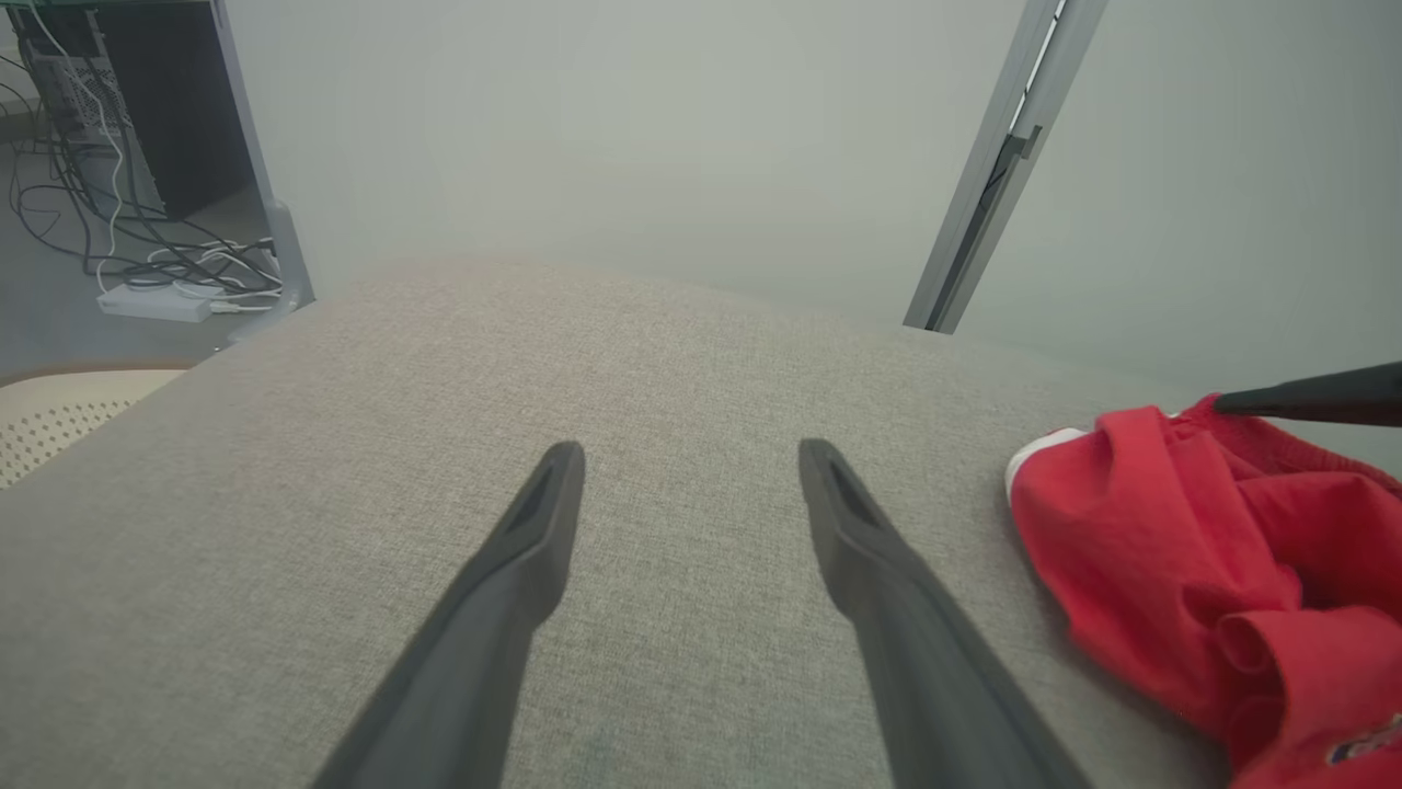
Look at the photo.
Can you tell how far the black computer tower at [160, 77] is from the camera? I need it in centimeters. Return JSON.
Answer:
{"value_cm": 113.9}
